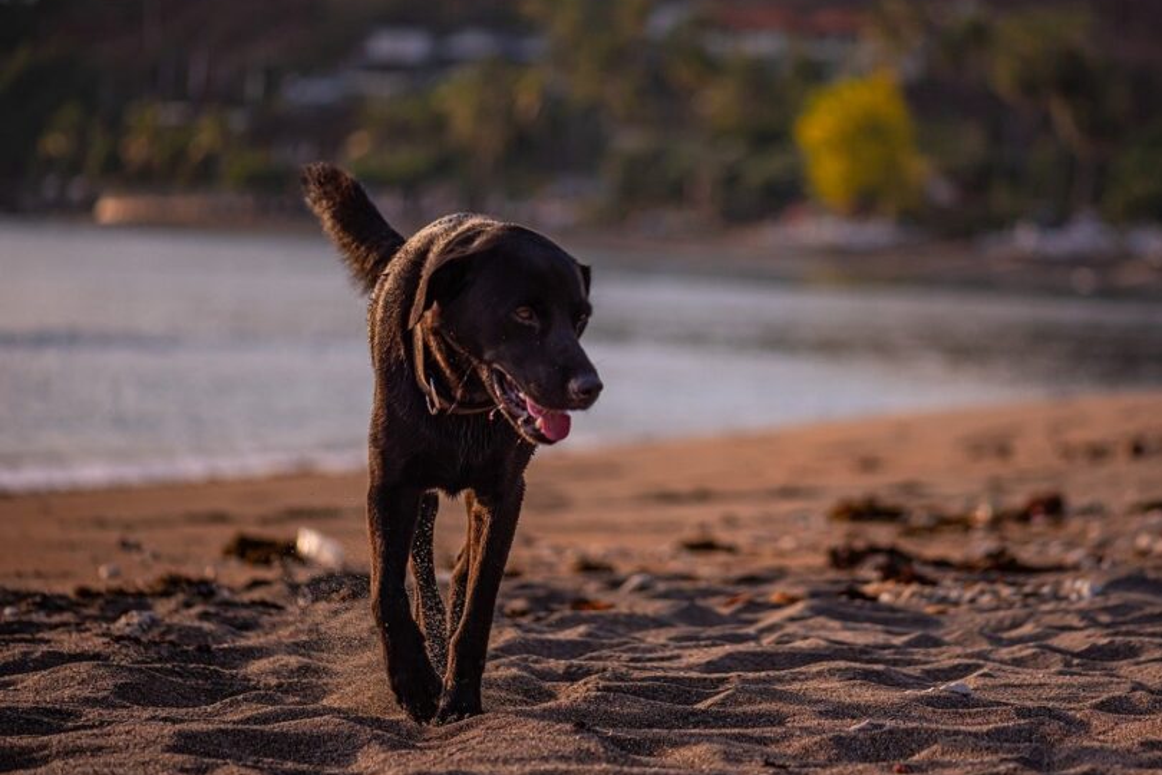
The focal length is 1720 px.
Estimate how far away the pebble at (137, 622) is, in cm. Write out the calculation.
Edge pixels: (111, 625), (159, 624)
Real size ~ 19.1 cm
Size in the image = sqrt((159 - 111)**2 + (625 - 624)**2) = 48 px
Distance from the camera = focal length * real size / size in the image = 1720 * 19.1 / 48 = 684.4 cm
